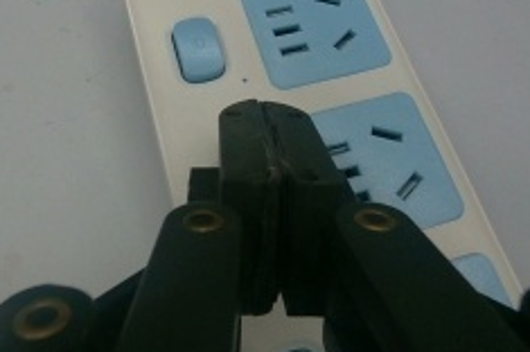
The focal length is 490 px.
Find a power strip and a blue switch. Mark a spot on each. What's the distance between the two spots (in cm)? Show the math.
Power strip: pixel (260, 19), depth ≈ 13.5 cm
Blue switch: pixel (197, 44), depth ≈ 12.9 cm
Difference in the image plane ≈ 1.9 cm
Depth difference = 13.5 − 12.9 = 0.6 cm
Total distance = √(difference in the image plane² + depth difference²) = √(1.9² + 0.6²) = 2.0 cm
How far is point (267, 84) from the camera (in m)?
0.127
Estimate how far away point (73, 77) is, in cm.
16.0
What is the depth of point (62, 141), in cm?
15.0
